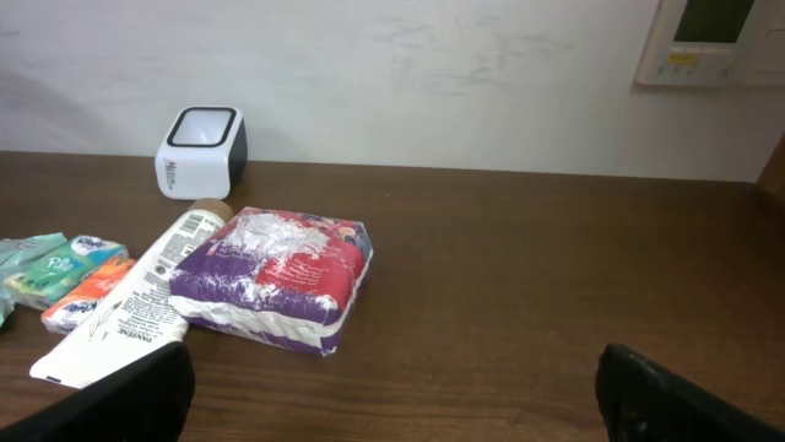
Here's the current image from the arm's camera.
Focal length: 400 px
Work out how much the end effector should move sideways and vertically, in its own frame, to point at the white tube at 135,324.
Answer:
To center the white tube at 135,324 on the tool axis, the gripper moves 18cm to the left and 11cm down.
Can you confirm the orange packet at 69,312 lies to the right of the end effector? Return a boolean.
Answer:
false
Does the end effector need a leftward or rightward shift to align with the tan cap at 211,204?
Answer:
To bring the tool in line with the tan cap at 211,204, nudge it left.
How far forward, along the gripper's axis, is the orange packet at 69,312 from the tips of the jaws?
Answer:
The approach-axis offset between the TCP and the orange packet at 69,312 is 17cm.
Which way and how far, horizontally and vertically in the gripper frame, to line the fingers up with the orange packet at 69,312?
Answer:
The in-plane displacement from the gripper axis to the orange packet at 69,312 amounts to 24cm to the left and 12cm down.
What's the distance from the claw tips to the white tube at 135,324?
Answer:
From the fingertips, the distance to the white tube at 135,324 comes to 26cm.
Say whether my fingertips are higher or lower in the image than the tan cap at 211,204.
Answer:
In the image, the fingertips appear lower than the tan cap at 211,204.
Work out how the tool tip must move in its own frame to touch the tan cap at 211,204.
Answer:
The fingertips will meet the tan cap at 211,204 after a gripper-frame move of 18cm to the left, 8cm down and 30cm forward.
